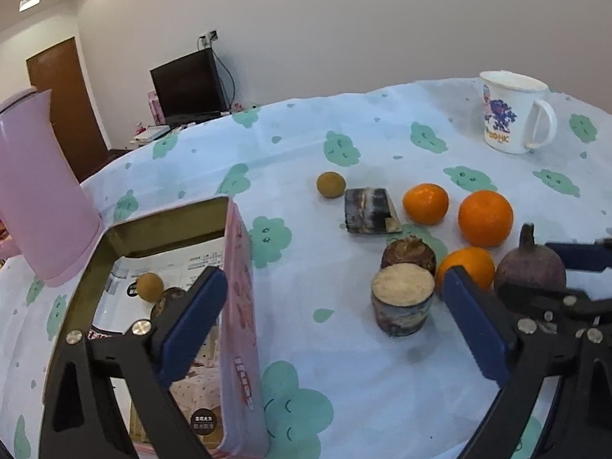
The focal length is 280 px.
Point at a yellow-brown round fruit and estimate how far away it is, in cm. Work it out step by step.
Location: (330, 183)
Opposite edges: (316, 185), (345, 185)
Apparent size = 345 - 316 = 29 px
Physical size ≈ 2.9 cm
Depth = focal length × physical size / apparent size = 280 × 2.9 / 29 = 28.0 cm
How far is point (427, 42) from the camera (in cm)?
106.8
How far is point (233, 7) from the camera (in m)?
1.299
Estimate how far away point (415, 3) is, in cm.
98.3
